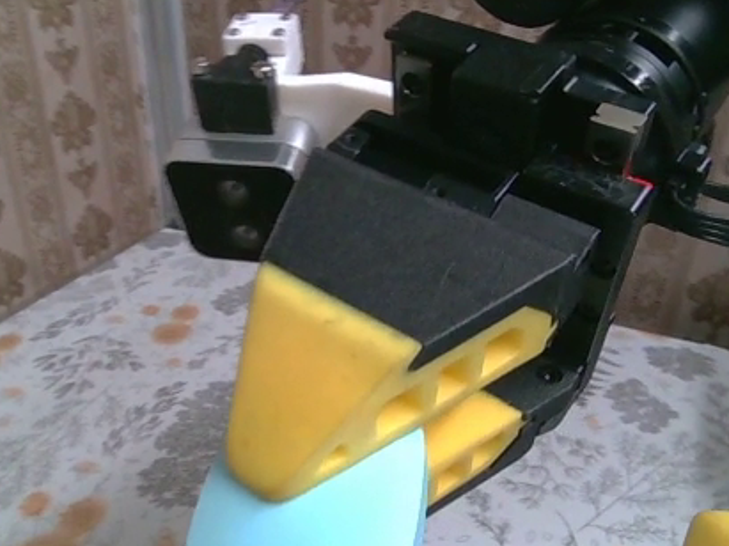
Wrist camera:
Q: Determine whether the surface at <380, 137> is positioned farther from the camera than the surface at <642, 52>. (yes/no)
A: No.
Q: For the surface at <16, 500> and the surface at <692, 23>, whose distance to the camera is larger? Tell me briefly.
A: The surface at <16, 500>, by depth.
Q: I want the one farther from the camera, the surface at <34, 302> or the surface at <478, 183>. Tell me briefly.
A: The surface at <34, 302> is further.
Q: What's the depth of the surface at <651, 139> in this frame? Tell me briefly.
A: Approximately 176 mm.
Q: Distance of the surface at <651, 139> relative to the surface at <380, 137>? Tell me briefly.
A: It comes to 70 mm.
